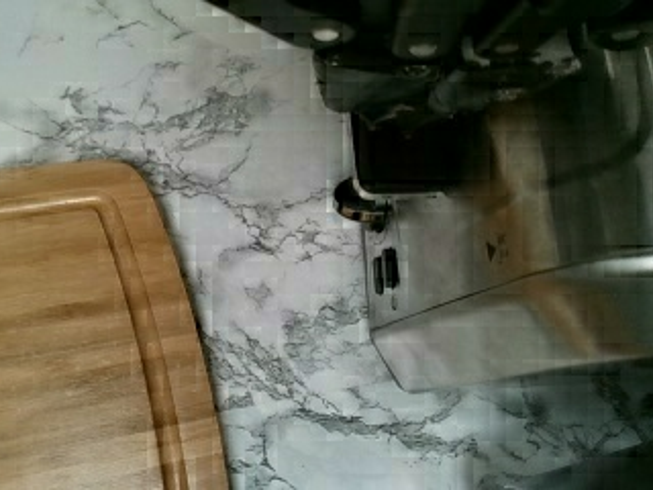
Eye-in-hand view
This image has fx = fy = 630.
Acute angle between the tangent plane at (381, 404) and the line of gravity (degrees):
90°
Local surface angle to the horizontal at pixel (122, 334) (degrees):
3°
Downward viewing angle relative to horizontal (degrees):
72°
